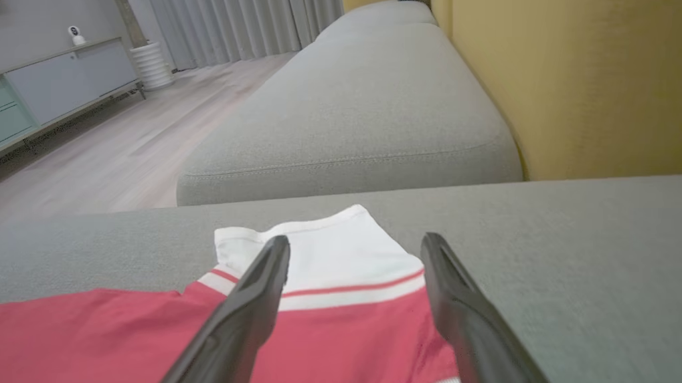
How far does the camera sit from the mustard-yellow backrest @ <591, 65>? Roughly is fine.
=> It's about 337 millimeters away.
Compute the depth of the point at <89, 361> in camera coordinates. Roughly is fine.
=> Around 187 millimeters.
Is the point at <237, 40> nearer to the camera than the low sideboard @ <3, 111>, or the other way round?
=> It looks like the low sideboard @ <3, 111> is nearer.
Give the range difference of the point at <325, 4> relative to the point at <597, 5>. Roughly is fine.
=> The point at <325, 4> is 3004 millimeters farther back.
